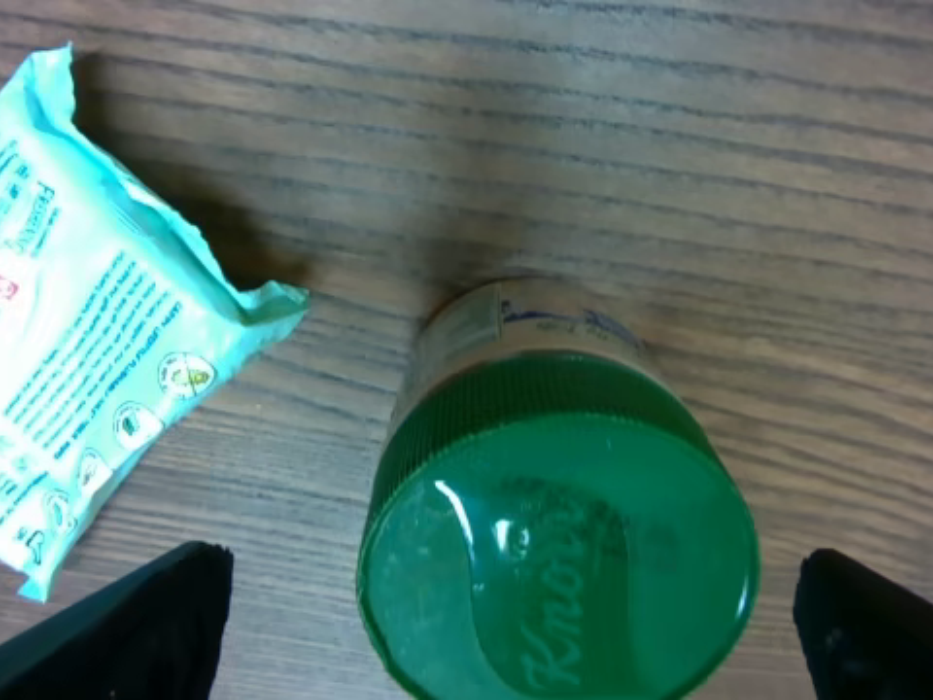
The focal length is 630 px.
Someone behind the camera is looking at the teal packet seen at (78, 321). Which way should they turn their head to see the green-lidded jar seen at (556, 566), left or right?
Right
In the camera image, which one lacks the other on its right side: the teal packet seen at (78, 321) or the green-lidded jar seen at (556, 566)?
The green-lidded jar
